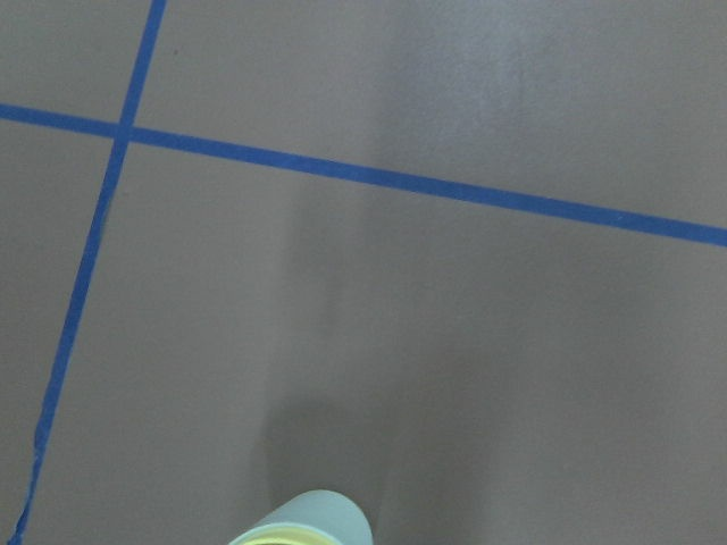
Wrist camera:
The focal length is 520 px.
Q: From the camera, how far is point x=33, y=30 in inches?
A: 13.9
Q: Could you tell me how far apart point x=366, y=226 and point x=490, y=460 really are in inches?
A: 6.0
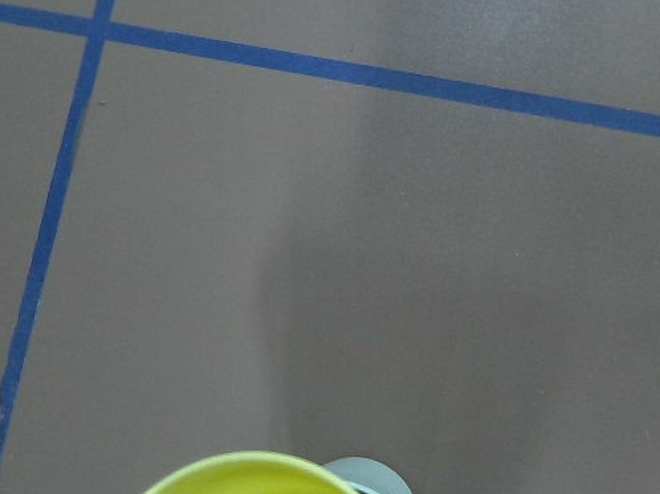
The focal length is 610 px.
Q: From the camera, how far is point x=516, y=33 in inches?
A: 11.8
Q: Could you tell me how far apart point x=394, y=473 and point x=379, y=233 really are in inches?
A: 4.5
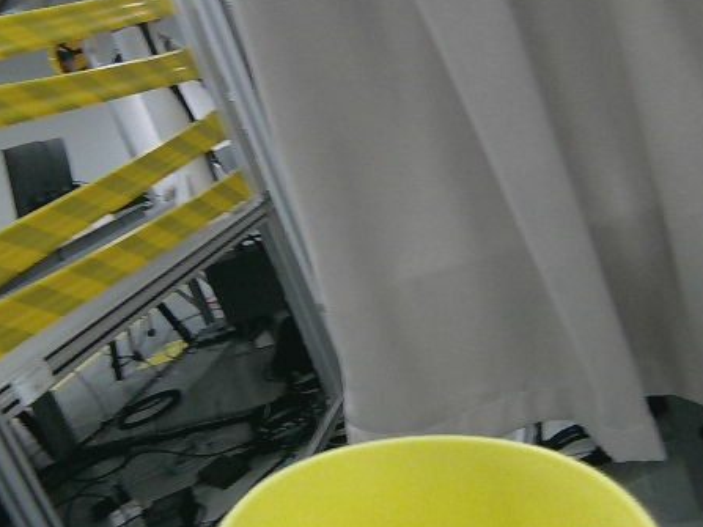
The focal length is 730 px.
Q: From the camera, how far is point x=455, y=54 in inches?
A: 28.2
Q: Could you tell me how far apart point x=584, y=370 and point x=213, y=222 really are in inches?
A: 54.5
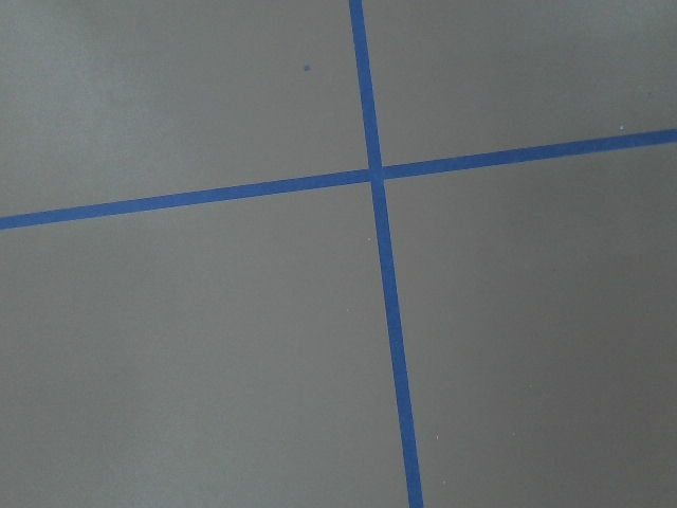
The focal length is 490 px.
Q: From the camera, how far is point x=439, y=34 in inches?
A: 14.9
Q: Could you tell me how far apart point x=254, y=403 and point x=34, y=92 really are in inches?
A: 12.3
